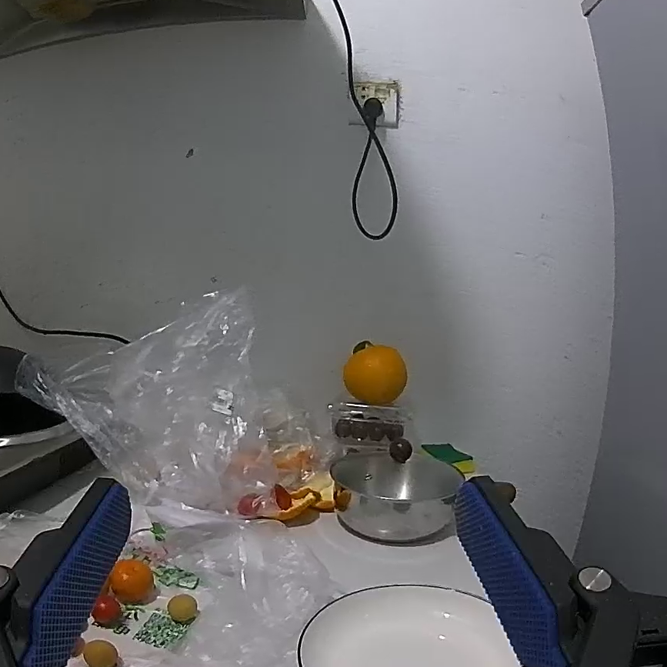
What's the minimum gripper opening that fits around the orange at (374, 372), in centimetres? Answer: about 9.6 centimetres
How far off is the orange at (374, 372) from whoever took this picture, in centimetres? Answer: about 67.9 centimetres
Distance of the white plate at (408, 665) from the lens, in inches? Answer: about 11.6 inches
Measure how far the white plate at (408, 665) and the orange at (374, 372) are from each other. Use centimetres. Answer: about 43.8 centimetres
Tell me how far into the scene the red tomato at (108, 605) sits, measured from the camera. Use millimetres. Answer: about 329 millimetres
